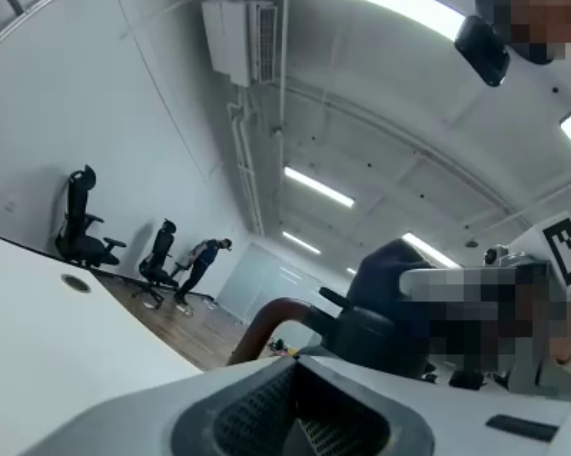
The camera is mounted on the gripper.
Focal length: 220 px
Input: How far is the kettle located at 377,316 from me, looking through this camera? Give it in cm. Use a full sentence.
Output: The distance from the camera to the kettle located at 377,316 is 16 centimetres.
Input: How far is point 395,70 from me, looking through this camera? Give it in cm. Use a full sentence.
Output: The distance from the camera to point 395,70 is 192 centimetres.
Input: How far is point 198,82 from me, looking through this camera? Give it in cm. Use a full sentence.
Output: The distance from the camera to point 198,82 is 251 centimetres.
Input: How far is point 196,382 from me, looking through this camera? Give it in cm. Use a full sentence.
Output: The distance from the camera to point 196,382 is 7 centimetres.
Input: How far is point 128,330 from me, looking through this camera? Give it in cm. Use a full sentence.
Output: The distance from the camera to point 128,330 is 32 centimetres.
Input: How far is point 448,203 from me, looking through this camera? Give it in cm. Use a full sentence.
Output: The distance from the camera to point 448,203 is 298 centimetres.
